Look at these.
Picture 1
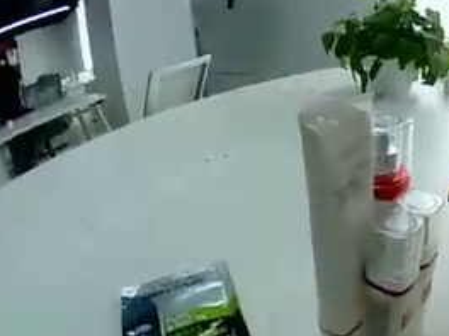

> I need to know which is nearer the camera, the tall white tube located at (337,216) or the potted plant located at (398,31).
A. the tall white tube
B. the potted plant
A
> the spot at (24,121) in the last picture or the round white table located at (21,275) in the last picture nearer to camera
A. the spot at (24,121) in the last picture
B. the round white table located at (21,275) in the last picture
B
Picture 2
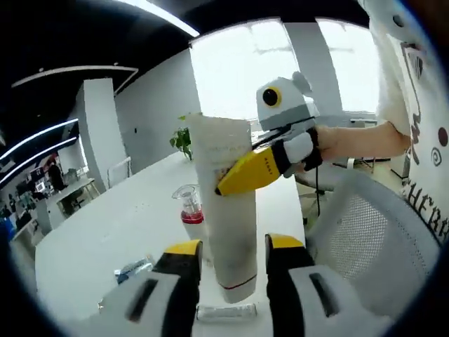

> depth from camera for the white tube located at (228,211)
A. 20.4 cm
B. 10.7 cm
B
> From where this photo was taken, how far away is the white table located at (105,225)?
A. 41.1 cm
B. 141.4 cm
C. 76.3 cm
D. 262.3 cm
A
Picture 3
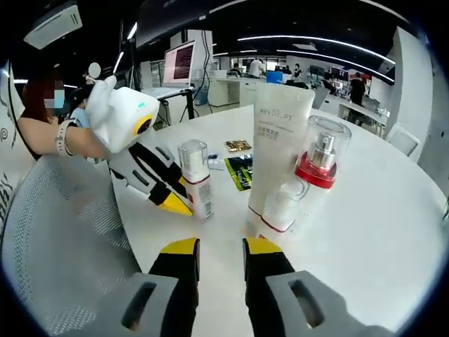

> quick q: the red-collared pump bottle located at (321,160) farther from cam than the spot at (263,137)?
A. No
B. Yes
A
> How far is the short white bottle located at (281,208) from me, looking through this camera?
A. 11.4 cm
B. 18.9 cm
A
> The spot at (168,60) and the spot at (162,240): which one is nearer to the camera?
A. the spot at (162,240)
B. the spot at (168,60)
A
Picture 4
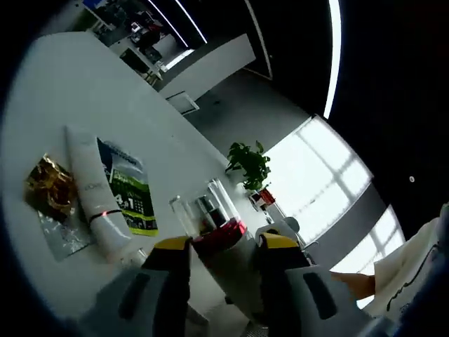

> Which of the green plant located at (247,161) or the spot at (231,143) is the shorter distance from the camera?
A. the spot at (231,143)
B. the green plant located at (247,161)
B
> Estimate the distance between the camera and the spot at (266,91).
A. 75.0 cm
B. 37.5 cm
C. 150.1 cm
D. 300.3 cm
D
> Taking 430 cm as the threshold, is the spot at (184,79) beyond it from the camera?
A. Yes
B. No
B
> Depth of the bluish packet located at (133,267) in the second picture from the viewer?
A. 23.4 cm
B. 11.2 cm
A
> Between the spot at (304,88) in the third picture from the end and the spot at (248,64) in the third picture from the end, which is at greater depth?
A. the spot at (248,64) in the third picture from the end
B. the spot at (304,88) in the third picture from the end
A
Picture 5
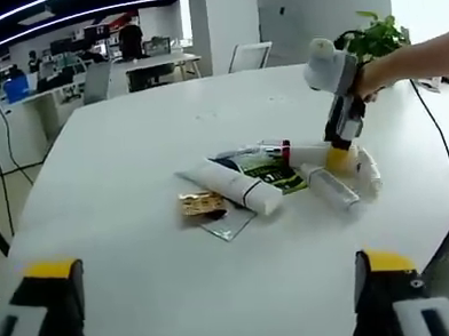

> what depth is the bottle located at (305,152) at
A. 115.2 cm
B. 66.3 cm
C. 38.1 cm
C
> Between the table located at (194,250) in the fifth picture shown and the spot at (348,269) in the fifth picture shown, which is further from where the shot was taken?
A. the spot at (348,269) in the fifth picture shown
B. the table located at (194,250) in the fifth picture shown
B
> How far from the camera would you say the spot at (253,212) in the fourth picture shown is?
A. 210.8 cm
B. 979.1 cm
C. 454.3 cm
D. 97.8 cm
D
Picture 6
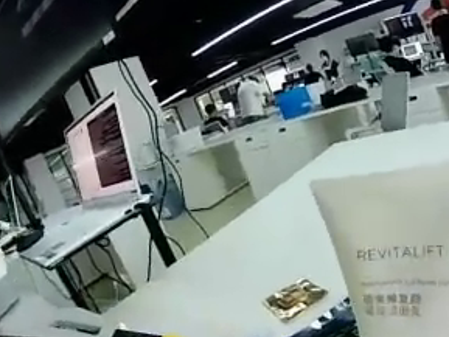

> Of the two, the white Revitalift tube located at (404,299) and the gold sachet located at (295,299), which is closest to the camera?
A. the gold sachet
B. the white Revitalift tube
B
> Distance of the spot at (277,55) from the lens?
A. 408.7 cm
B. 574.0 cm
B
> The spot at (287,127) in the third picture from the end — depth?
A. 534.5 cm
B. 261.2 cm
B
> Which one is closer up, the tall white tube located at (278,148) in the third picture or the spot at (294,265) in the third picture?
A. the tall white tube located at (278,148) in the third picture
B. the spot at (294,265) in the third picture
A
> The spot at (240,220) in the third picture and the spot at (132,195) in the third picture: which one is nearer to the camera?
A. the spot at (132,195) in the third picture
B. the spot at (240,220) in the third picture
B
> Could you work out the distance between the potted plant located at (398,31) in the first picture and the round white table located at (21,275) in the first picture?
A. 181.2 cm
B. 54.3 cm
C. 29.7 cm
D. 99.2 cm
D
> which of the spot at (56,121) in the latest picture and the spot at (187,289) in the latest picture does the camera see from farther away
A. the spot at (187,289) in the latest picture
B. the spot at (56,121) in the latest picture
B
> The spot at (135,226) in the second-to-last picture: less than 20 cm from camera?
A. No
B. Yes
A
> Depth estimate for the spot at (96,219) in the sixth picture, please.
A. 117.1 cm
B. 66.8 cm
B
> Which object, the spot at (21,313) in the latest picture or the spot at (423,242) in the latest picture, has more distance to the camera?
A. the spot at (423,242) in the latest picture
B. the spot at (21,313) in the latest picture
B
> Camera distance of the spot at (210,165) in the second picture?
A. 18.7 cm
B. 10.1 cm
B
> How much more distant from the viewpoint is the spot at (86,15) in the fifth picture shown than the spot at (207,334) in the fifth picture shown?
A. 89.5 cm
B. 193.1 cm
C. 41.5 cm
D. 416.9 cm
D
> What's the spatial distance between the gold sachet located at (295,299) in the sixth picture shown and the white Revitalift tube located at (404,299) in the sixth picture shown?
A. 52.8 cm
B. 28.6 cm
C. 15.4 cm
B
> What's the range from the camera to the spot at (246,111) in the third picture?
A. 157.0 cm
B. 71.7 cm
B
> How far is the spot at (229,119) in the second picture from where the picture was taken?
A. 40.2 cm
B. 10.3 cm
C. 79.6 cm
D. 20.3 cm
B
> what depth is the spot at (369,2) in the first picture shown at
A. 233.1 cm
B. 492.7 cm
A
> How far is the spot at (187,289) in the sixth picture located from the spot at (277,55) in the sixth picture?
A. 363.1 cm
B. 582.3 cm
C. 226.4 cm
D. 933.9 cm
B
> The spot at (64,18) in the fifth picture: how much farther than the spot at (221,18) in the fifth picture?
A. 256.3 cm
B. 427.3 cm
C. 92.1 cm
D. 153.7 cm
D
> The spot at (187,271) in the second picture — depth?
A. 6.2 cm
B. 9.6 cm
A
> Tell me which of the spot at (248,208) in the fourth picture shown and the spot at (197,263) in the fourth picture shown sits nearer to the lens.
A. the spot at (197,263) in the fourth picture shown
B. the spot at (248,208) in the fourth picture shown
A
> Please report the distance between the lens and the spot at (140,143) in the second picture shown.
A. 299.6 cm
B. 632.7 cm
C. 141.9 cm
A
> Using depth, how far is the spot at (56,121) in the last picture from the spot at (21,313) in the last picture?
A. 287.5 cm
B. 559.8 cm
B
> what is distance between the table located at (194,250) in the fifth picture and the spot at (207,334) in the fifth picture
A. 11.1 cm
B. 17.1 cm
A
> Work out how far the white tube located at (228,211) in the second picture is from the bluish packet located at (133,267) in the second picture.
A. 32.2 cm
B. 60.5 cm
A
